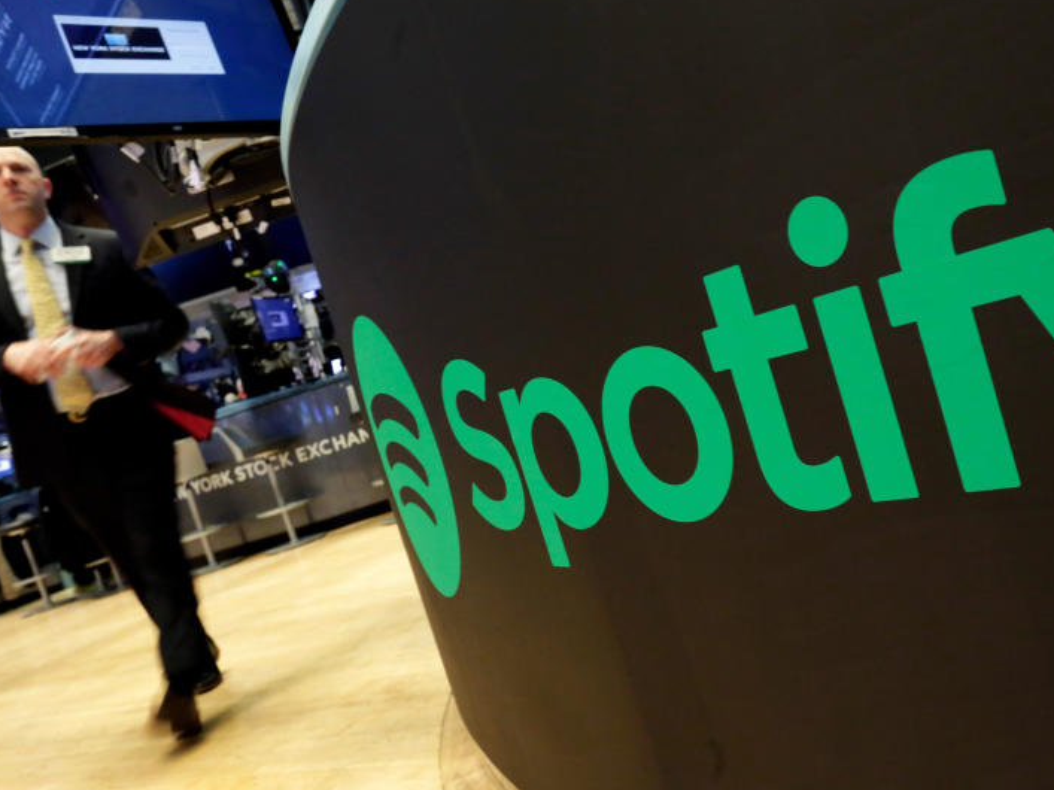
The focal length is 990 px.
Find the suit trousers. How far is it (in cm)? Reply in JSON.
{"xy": [136, 519], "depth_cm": 279.3}
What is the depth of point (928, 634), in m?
1.08
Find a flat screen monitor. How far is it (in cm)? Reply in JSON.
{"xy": [108, 48], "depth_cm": 334.4}
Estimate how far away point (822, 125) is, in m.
1.04
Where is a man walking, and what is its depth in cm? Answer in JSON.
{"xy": [84, 397], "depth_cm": 275.6}
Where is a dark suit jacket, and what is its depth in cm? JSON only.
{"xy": [5, 325], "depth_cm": 279.1}
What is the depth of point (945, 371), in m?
1.02
